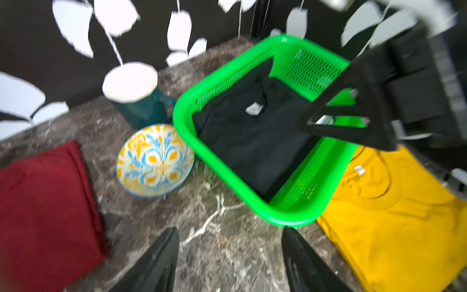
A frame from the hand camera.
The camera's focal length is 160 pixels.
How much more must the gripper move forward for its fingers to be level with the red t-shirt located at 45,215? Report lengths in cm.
11.7 cm or so.
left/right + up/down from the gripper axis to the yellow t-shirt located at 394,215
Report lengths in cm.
Aligning the claw with the yellow t-shirt located at 394,215 in the tool frame takes 29.7 cm to the right and 15.6 cm down.
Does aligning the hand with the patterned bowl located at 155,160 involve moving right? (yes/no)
No
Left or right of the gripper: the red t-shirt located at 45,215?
Left, judging by the image.
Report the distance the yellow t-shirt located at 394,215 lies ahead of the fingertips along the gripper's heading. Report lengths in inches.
Approx. 5.7 in.
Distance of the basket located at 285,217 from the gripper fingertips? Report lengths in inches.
The gap is 4.9 in.
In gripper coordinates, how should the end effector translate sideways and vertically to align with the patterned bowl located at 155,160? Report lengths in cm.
Shift 13.9 cm to the left and 8.0 cm down.
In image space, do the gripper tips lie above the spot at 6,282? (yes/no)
Yes.
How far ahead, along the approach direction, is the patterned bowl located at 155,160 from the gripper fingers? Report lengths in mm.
Roughly 198 mm.
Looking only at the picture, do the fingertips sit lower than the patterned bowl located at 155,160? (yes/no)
Yes.
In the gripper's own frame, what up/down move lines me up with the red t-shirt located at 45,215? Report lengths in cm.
The up/down move of the end effector in its own frame that lines it up with the red t-shirt located at 45,215 is 12.3 cm down.
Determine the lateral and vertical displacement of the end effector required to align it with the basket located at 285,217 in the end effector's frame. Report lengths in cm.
In gripper coordinates, pointing the fingers straight at the basket located at 285,217 calls for a shift of 6.7 cm to the right and 7.6 cm down.
